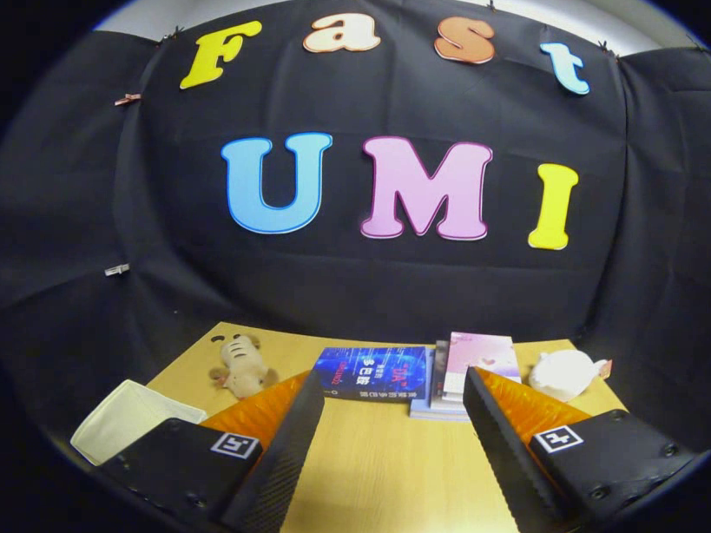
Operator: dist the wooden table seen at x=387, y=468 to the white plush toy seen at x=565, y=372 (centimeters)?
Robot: 42.2 cm
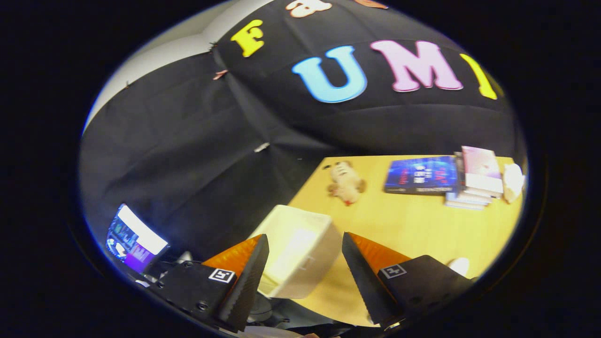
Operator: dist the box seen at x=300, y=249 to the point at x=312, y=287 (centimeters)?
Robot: 17.3 cm
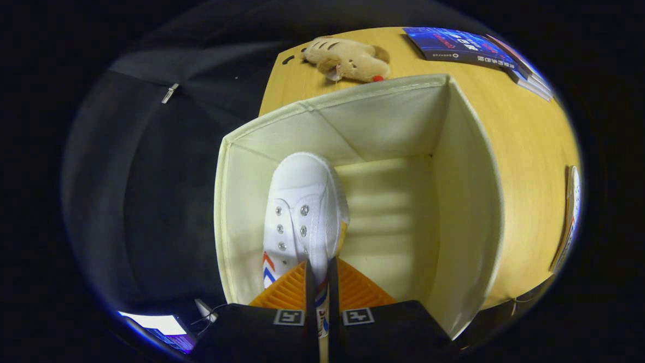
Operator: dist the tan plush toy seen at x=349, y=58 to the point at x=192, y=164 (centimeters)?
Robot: 65.9 cm
